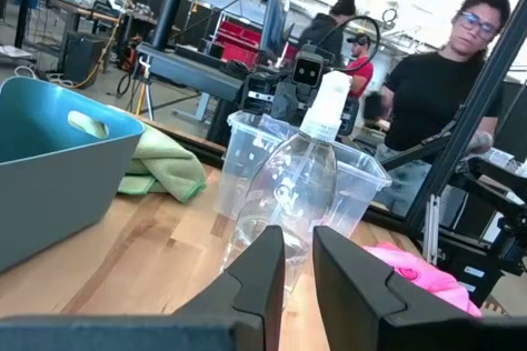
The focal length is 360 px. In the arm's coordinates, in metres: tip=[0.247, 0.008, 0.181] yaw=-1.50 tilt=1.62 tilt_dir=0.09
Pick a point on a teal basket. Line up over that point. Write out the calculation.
Teal basket: at (15, 173)
Spot straight below the gripper: below the image
Gap right in the image: about -0.168 m
Gap up in the image: about 0.139 m
Image right, in the arm's axes = (cos(yaw), sin(yaw)) = (cos(-1.50), sin(-1.50)) = (0.071, -0.997)
Image up, in the arm's axes = (-sin(yaw), cos(yaw)) = (0.997, 0.071)
Move = gap right * image right + gap up * image up = -0.168 * (0.071, -0.997) + 0.139 * (0.997, 0.071) = (0.127, 0.177) m
Target = tip + move = (0.247, 0.008) + (0.127, 0.177) = (0.374, 0.185) m
Length of the move = sqrt(0.127^2 + 0.177^2) = 0.218 m
Lined up before moving (within 0.02 m)? 0.218 >= 0.02, so no
